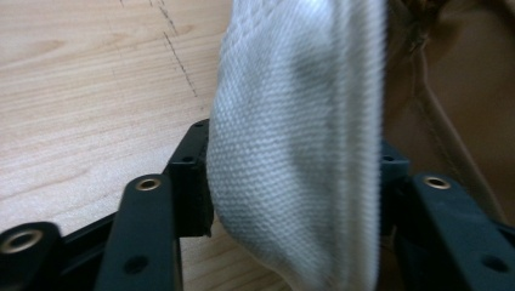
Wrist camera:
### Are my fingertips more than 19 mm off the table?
Yes.

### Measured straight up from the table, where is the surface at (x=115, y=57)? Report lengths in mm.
Its height is 0 mm.

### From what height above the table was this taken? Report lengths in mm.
The camera is at 125 mm.

